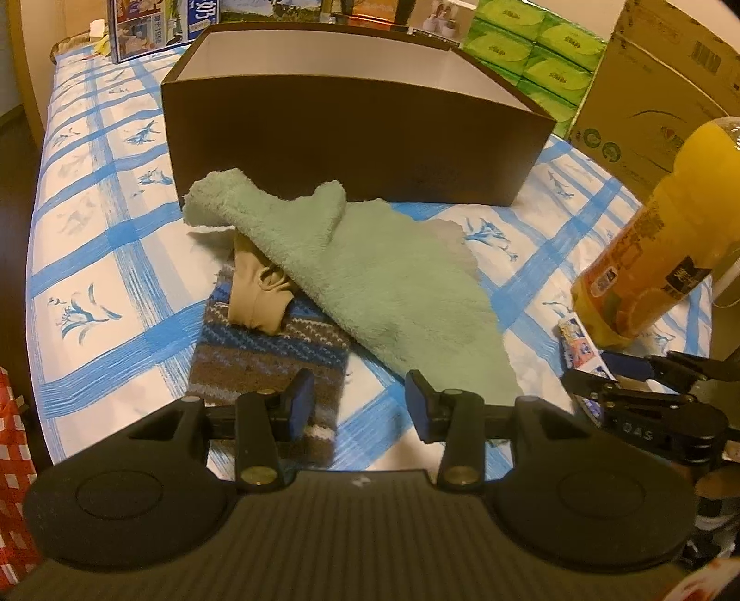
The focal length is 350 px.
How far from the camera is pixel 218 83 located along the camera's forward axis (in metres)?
0.182

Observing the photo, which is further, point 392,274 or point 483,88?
point 483,88

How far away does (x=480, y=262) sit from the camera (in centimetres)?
28.7

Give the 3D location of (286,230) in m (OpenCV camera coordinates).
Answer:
(-0.044, -0.036, 0.196)

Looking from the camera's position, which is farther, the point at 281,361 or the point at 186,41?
the point at 186,41

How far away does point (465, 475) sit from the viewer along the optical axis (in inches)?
2.27

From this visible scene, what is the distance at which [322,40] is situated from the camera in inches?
14.13

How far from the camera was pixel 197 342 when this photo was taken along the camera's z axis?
18.7 centimetres

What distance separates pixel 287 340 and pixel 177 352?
0.073m

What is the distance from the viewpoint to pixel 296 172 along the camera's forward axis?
0.261 metres

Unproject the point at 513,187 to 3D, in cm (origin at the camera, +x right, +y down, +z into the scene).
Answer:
(16.0, -11.2, 32.7)

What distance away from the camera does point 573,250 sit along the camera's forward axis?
33.1 centimetres

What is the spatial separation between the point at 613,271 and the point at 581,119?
480mm

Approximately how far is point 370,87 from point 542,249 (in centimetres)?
23.1

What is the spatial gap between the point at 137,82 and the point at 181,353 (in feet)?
1.836

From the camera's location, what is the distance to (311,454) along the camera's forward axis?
162mm

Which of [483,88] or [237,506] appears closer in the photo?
[237,506]

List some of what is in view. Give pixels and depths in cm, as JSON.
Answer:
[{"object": "striped knitted brown-and-blue sock", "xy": [268, 351], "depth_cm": 18.7}]
